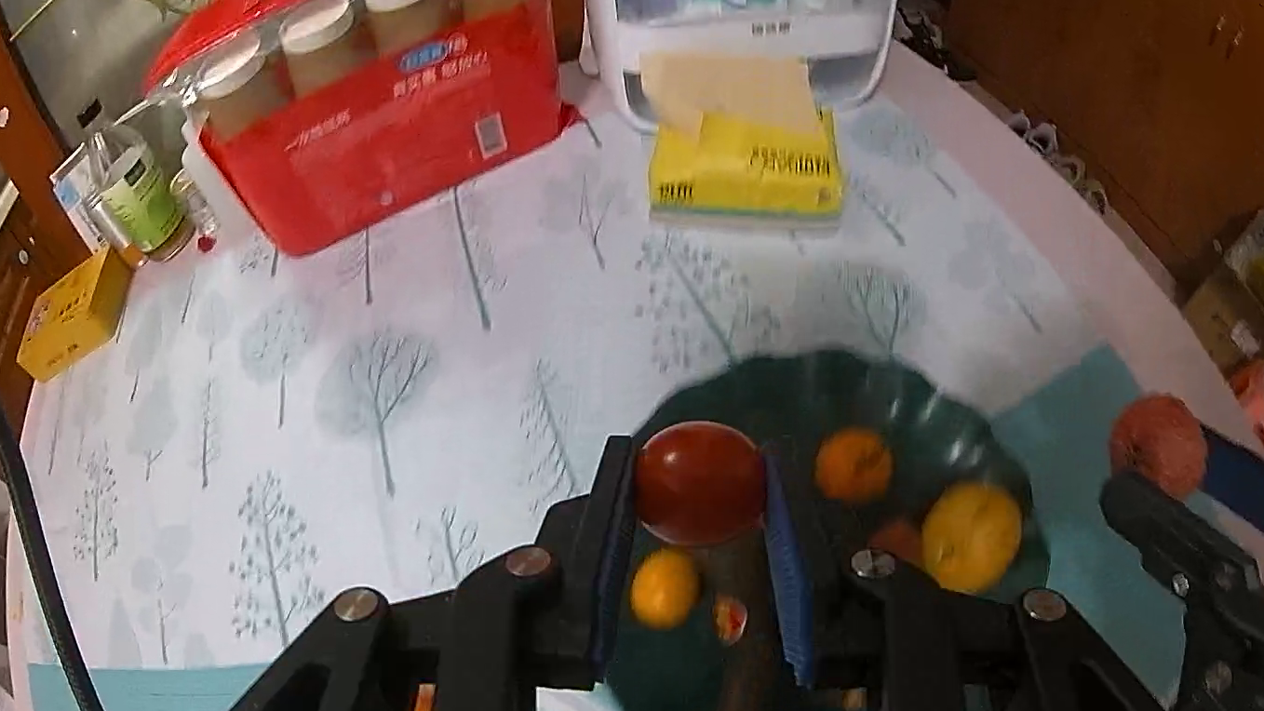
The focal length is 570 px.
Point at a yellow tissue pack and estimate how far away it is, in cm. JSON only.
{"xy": [747, 143], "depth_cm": 37.1}
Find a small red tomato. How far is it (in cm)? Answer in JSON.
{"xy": [701, 476], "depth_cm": 10.5}
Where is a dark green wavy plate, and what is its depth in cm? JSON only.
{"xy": [788, 404], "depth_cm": 30.9}
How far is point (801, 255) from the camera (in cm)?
39.1
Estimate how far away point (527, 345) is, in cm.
35.2
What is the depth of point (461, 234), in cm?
41.1
